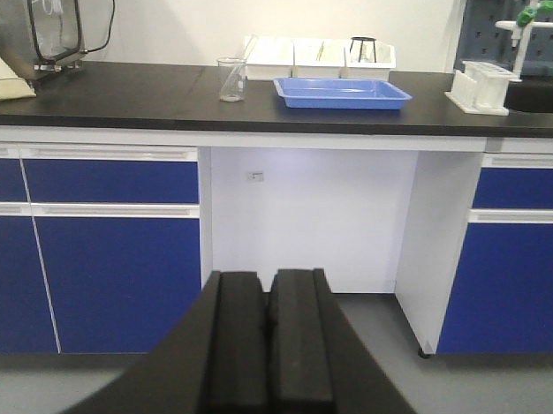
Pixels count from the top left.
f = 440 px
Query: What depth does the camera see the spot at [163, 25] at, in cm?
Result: About 149.2 cm from the camera.
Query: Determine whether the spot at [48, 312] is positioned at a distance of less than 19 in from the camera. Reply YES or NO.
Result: NO
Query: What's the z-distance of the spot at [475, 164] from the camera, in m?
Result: Roughly 1.030 m from the viewpoint.
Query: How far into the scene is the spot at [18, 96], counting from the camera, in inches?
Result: The spot at [18, 96] sits about 39.1 in away.
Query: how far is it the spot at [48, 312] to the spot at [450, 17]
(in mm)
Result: Straight line: 1568 mm.
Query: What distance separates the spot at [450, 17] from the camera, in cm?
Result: That's 152.1 cm.
